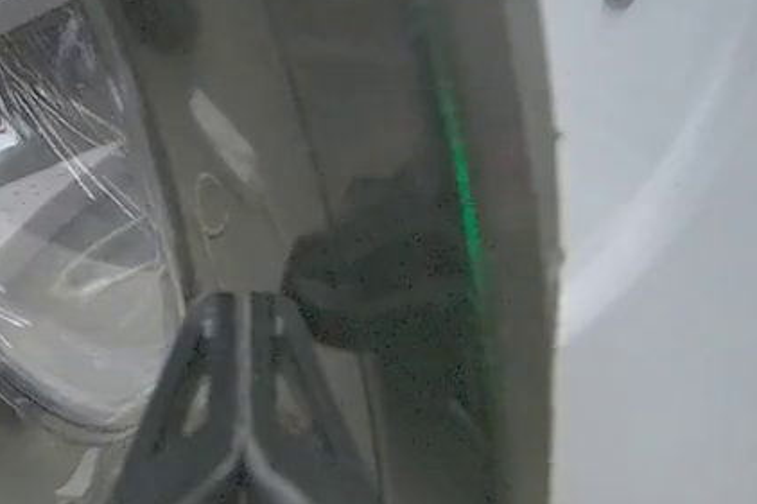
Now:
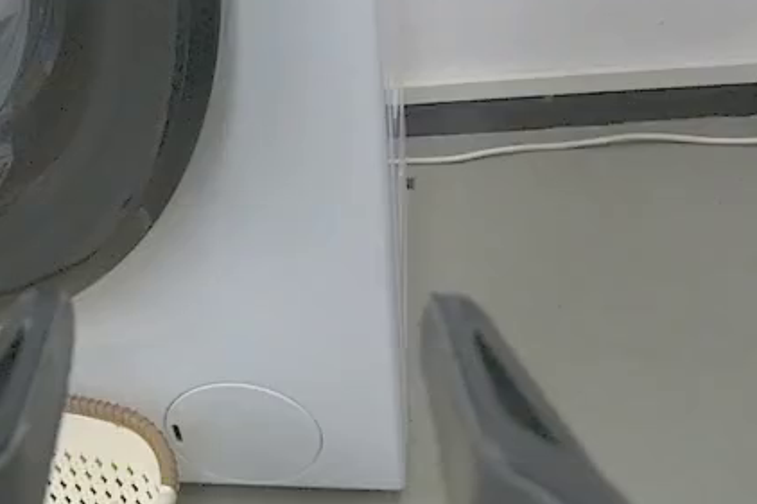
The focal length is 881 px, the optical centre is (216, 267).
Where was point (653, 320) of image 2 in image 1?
out of view
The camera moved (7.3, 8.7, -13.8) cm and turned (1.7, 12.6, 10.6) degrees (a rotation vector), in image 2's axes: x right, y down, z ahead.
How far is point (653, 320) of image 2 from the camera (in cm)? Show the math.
Match in image 1: out of view, so can't triangulate
Depth by eye ≈ 76.8 cm
